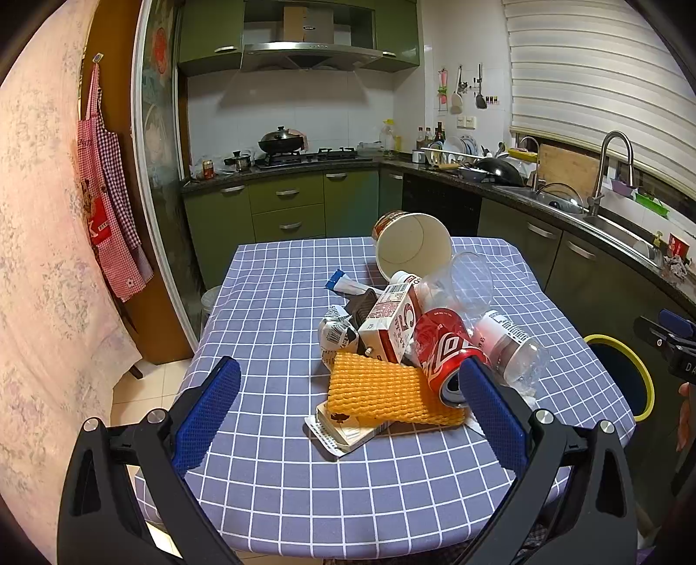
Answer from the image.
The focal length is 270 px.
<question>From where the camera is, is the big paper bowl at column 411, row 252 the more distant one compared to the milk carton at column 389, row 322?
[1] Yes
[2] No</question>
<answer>[1]</answer>
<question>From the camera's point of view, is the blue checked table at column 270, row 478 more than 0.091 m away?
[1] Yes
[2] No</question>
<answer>[1]</answer>
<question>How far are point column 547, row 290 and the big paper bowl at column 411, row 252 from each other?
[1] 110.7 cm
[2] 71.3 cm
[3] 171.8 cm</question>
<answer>[2]</answer>
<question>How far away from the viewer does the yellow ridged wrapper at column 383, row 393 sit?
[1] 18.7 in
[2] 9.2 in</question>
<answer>[2]</answer>
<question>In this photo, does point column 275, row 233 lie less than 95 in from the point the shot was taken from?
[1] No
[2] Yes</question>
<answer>[2]</answer>
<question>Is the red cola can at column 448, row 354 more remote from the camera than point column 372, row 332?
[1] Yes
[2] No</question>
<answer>[2]</answer>
